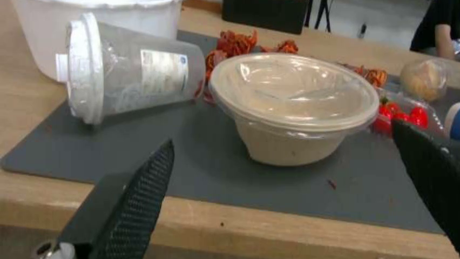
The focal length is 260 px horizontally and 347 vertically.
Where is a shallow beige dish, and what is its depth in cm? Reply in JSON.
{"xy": [294, 105], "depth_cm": 25.9}
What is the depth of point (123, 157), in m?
0.276
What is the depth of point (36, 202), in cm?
22.6
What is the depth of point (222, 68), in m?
0.300
